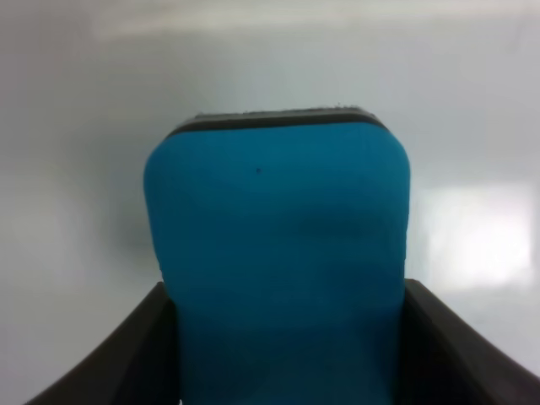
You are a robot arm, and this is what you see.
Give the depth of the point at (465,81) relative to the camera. It's 0.220 m away.
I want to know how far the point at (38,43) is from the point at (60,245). approx 0.089 m
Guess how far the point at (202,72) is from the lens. Estimated at 0.221 m.
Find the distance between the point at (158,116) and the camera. 0.224 m or so.
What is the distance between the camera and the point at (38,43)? Somewhere near 0.220 m.
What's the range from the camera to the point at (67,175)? 0.229 m or so.
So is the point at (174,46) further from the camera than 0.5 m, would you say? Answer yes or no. No
